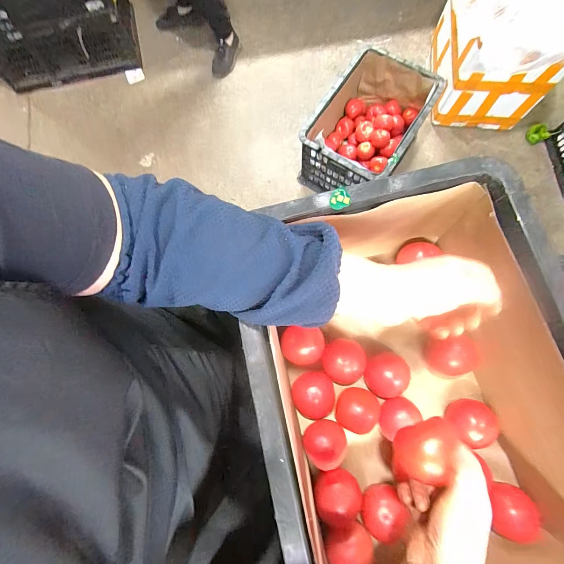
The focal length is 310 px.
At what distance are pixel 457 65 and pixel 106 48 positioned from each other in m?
1.54

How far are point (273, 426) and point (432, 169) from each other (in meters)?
0.33

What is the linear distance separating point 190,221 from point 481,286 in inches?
10.80

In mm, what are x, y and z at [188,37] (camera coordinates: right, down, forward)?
(-471, -1231, 1545)

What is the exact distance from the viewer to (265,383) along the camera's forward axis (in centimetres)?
31.0

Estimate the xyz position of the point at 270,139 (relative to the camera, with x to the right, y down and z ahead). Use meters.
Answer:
(-0.054, -0.650, 1.400)

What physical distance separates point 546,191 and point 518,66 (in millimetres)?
568

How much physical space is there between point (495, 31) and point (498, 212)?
1227 millimetres

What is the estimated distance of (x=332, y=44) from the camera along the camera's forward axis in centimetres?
154.4

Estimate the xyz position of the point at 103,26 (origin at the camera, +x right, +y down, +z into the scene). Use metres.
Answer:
(-0.773, -1.107, 1.331)

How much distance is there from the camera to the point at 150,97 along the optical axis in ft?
5.03

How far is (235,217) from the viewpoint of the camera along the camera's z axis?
0.921ft

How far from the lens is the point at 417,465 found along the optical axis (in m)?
0.32

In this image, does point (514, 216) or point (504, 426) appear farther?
point (504, 426)

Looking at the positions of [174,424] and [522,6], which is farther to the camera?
[522,6]

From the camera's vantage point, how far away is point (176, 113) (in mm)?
1546

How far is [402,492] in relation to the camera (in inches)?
12.83

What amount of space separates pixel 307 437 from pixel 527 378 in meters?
0.32

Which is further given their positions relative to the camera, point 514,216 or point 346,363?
point 346,363

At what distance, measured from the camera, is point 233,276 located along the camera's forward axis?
0.27 meters

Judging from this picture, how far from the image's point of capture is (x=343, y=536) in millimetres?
406

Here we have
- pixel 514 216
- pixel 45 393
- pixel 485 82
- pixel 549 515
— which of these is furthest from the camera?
pixel 485 82

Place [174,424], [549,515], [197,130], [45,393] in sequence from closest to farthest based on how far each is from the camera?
1. [45,393]
2. [174,424]
3. [549,515]
4. [197,130]
